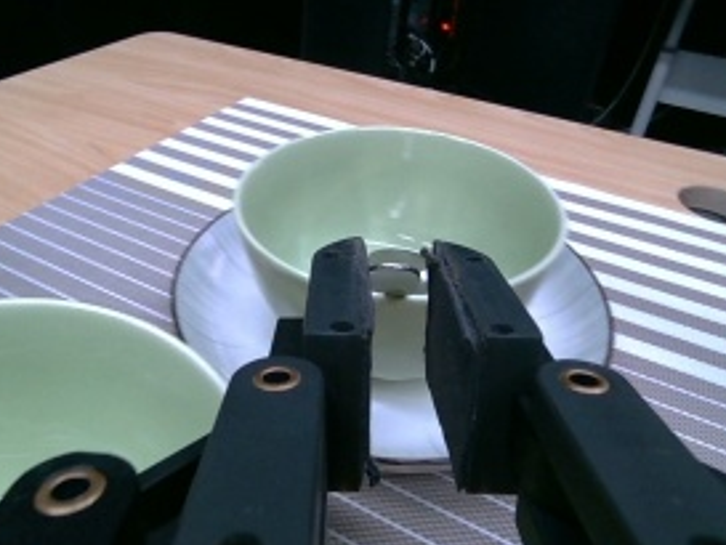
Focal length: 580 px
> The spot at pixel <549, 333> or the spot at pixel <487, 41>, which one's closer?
the spot at pixel <549, 333>
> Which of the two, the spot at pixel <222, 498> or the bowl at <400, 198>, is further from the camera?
the bowl at <400, 198>
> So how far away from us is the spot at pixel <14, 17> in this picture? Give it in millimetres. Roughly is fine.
roughly 1094 millimetres
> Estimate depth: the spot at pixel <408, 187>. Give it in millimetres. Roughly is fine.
roughly 267 millimetres
